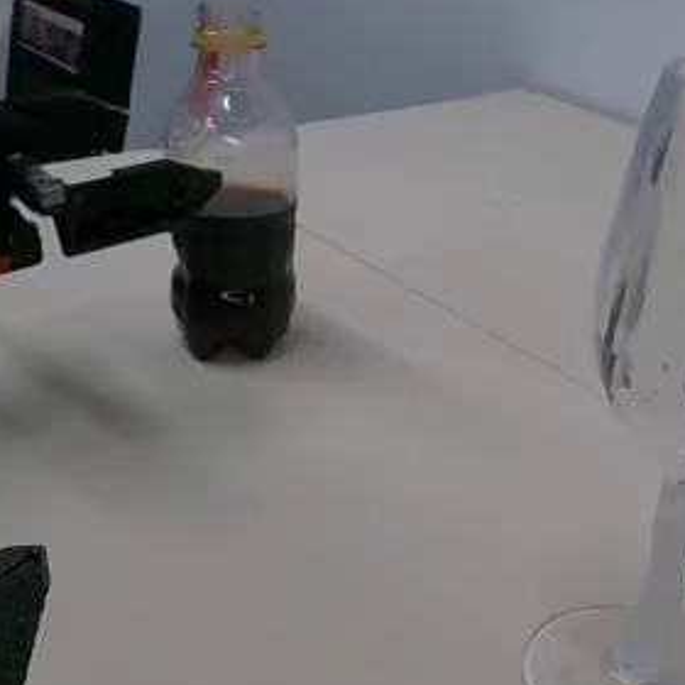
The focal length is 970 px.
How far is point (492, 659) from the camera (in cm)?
29.6
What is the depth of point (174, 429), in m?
0.400
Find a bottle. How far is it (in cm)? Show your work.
Location: (233, 282)
Opposite edges: (233, 6), (233, 351)
Size in the image = 351 - 6 = 345 px
True size ~ 14.4 cm
Distance = focal length * true size / size in the image = 970 * 14.4 / 345 = 40.5 cm
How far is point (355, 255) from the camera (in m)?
0.561
